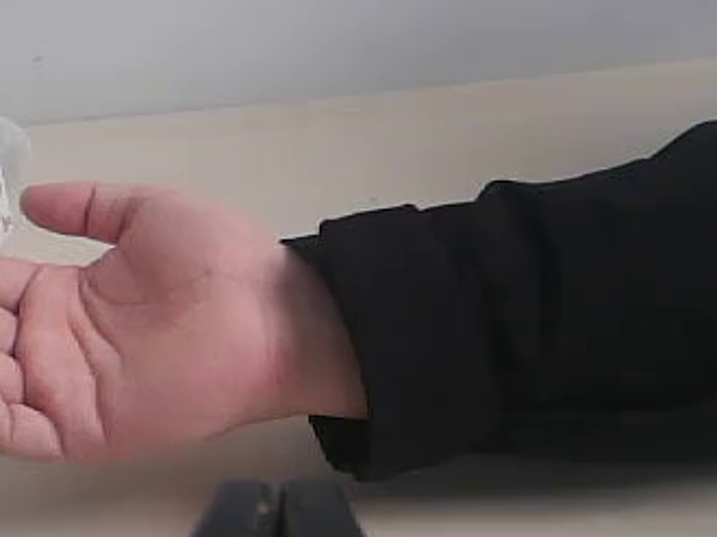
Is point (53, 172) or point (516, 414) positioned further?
point (53, 172)

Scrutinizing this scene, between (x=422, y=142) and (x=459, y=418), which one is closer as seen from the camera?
(x=459, y=418)

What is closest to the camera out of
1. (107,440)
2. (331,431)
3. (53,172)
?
(107,440)

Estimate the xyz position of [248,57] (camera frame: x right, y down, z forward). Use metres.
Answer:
(-0.067, -0.130, 0.653)

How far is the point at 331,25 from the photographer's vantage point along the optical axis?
646mm

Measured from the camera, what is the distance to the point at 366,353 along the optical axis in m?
0.306

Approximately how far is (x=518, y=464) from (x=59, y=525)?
16.4 cm

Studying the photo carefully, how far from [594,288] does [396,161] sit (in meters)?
0.286

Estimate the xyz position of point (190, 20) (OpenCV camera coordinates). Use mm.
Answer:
(-101, -148, 634)

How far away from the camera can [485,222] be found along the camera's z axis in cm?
32.6

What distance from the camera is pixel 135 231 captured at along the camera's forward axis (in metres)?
0.313

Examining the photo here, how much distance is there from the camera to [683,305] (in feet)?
1.053

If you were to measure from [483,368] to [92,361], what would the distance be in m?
0.113

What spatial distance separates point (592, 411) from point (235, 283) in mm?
117

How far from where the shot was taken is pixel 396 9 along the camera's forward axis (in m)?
0.646

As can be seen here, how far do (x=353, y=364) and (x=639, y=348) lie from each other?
0.084 metres

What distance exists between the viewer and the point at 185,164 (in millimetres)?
602

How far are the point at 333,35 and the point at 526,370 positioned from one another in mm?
380

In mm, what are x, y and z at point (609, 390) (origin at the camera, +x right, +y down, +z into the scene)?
(74, 36, 327)

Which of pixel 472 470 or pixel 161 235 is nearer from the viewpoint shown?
pixel 161 235

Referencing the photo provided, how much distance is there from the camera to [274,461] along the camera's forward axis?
393 mm

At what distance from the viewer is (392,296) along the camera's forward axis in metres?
0.311

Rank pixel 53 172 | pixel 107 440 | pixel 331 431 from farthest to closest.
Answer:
pixel 53 172, pixel 331 431, pixel 107 440
